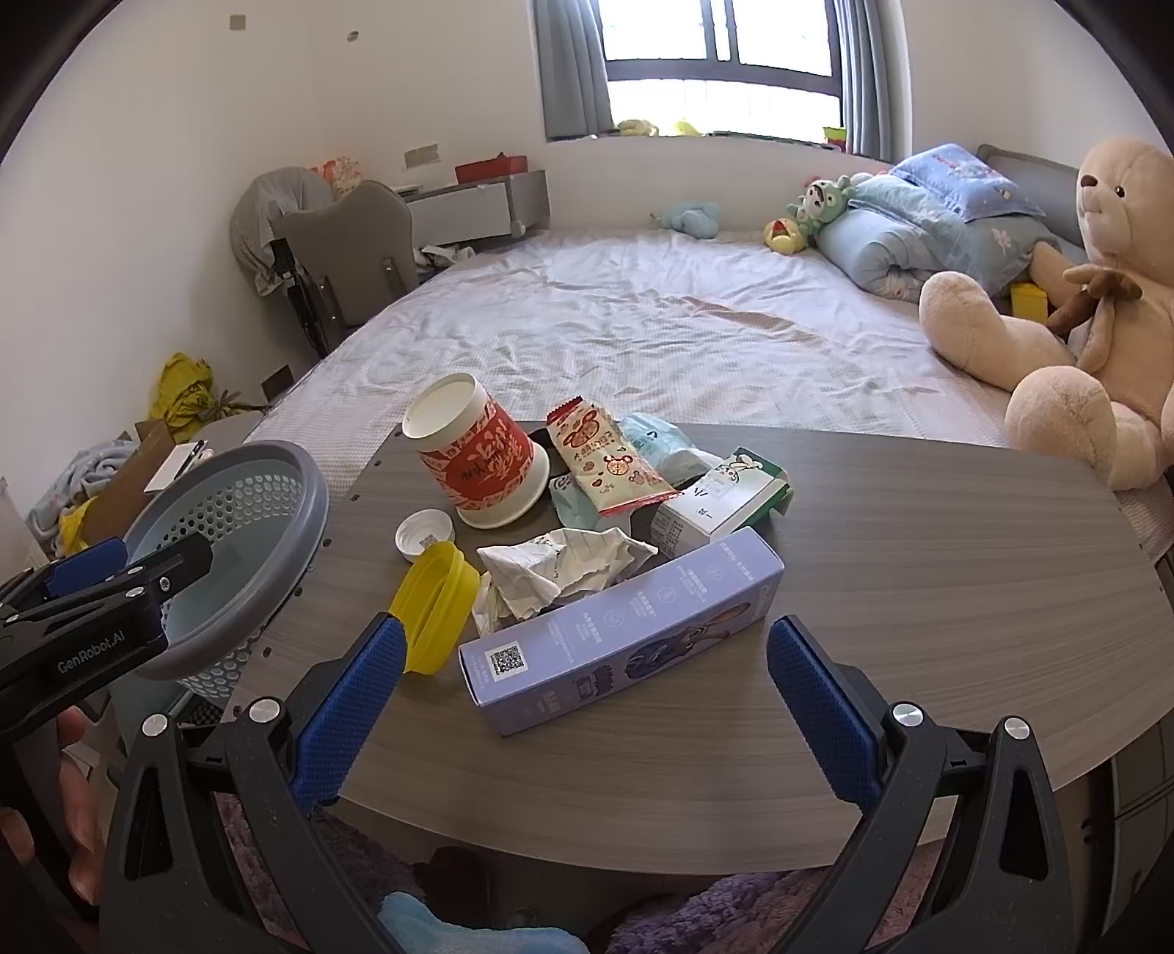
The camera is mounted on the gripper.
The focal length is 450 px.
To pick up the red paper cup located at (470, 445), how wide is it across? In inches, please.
2.3 in

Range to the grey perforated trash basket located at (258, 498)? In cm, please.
Looks like 40.2 cm.

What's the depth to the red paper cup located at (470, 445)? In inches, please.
The depth is 9.7 in.

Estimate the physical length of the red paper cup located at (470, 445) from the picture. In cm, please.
It measures roughly 10.1 cm.

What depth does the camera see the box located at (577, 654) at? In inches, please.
Somewhere near 7.0 in.

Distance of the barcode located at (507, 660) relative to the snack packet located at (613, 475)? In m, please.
approx 0.114 m

